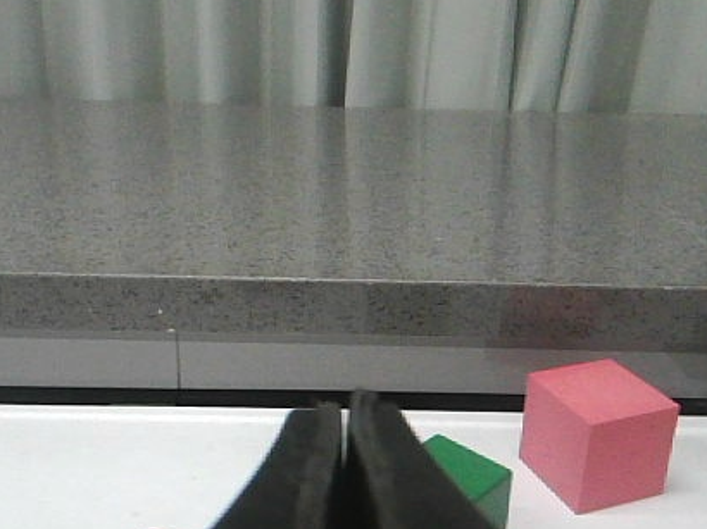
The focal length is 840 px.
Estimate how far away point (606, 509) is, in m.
0.49
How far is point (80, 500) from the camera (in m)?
0.49
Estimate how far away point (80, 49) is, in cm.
110.9
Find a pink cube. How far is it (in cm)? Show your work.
Location: (600, 424)
Endpoints: (590, 510), (606, 361)
Size in pixels = √((606 - 590)² + (510 - 361)²) = 150 px
Real size ≈ 9.0 cm
Distance = focal length · real size / size in pixels = 840 · 9.0 / 150 = 50.4 cm
